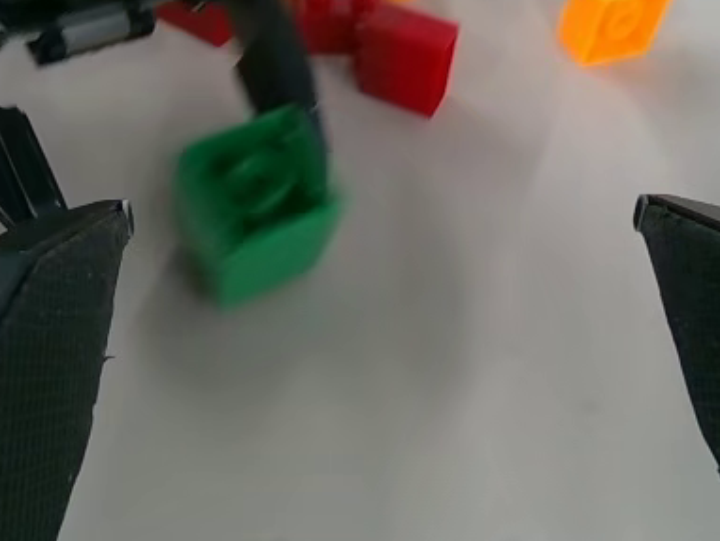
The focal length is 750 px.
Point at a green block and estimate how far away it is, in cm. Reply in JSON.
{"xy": [257, 200], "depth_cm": 19.2}
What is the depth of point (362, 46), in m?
0.255
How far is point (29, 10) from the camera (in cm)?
18.3
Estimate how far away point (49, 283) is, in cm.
7.7
